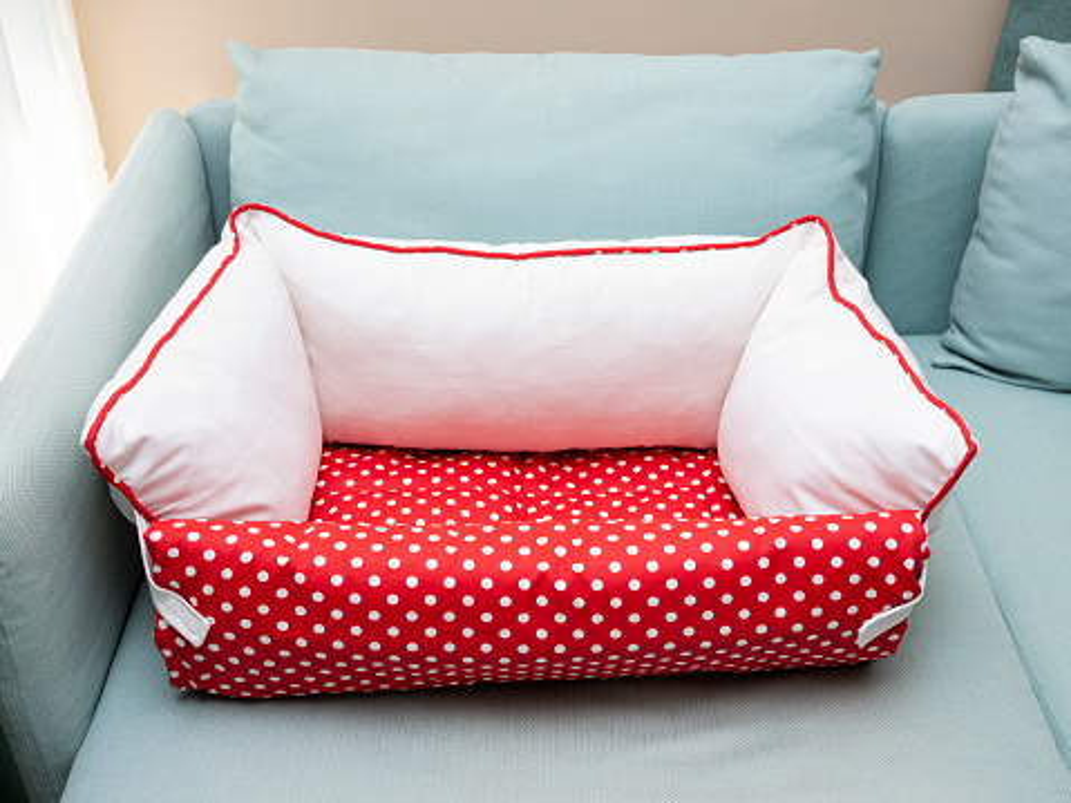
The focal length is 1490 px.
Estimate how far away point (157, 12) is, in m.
1.679
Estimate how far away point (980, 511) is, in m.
1.361
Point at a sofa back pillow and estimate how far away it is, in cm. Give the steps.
Pixel: (553, 142)
Edges: (235, 137), (870, 146)
Apparent span = √((870 − 235)² + (146 − 137)²) = 635 px
Physical span ≈ 60.0 cm
Distance = focal length × physical span ÷ apparent span = 1490 × 60.0 ÷ 635 = 140.8 cm
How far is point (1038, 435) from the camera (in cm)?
143.6
